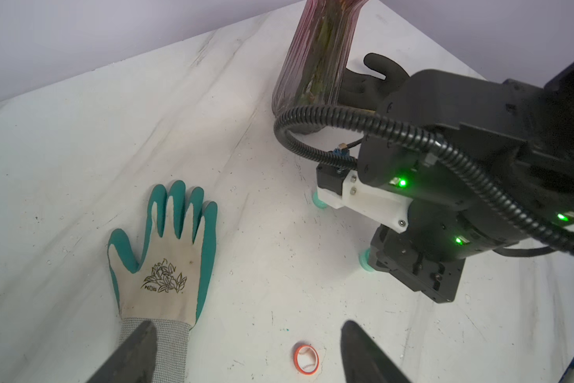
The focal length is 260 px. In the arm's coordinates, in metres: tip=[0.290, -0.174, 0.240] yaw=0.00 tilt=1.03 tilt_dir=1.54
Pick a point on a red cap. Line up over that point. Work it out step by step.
Red cap: pixel (306, 358)
Going straight down, the gripper lands at: (240, 355)
Gap right in the image ≈ 0.070 m
Gap up in the image ≈ -0.002 m
Image right, in the arm's axes = (cos(yaw), sin(yaw)) = (cos(0.00), sin(0.00)) = (1.000, 0.000)
Image up, in the arm's axes = (-sin(yaw), cos(yaw)) = (0.000, 1.000)
Move = gap right × image right + gap up × image up = 0.070 × (1.000, 0.000) + (-0.002) × (0.000, 1.000) = (0.070, -0.002) m
Target = tip + move = (0.290, -0.174) + (0.070, -0.002) = (0.360, -0.176) m
Length of the move = √(0.070² + (-0.002)²) = 0.070 m
Lined up before moving (within 0.02 m)? 0.070 ≥ 0.02, so no
